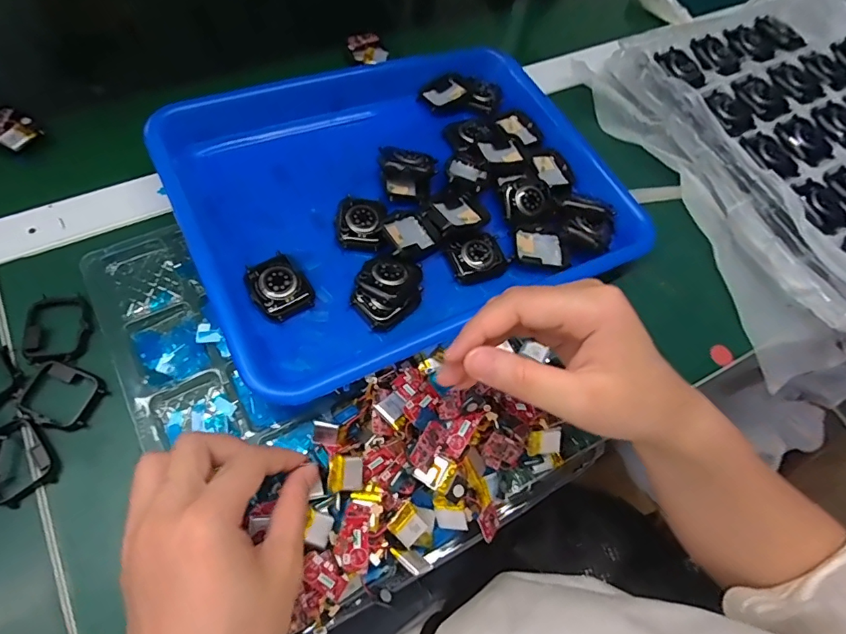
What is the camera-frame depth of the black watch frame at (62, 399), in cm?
29.4
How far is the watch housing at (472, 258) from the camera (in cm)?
34.7
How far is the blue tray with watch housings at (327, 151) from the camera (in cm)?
36.1
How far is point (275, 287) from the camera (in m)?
0.304
